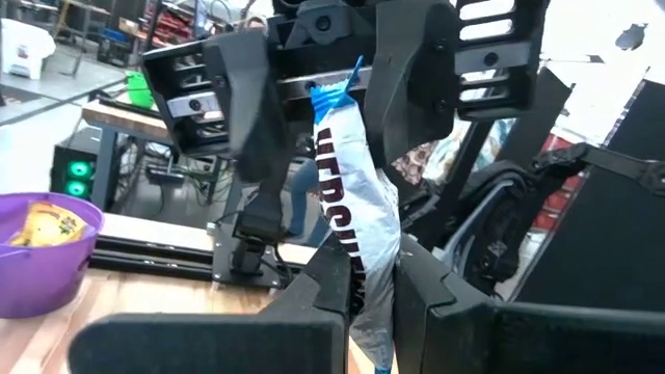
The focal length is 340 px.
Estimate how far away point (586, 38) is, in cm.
331.4
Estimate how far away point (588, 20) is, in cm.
331.2
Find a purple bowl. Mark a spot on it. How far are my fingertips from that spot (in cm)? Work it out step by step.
Where the fingertips would meet: pixel (365, 248), depth ~ 11.0 cm
Purple bowl: pixel (43, 254), depth ~ 39.1 cm
Forward = object depth - fingertip depth = 39.1 - 11.0 = 28.1 cm
Right of the fingertips ~ -35.3 cm
Down from the fingertips ~ 5.6 cm
Distance = sqrt(forward**2 + right**2 + down**2) = sqrt(28.1**2 + (-35.3)**2 + 5.6**2) = 45.5 cm
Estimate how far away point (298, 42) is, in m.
0.162
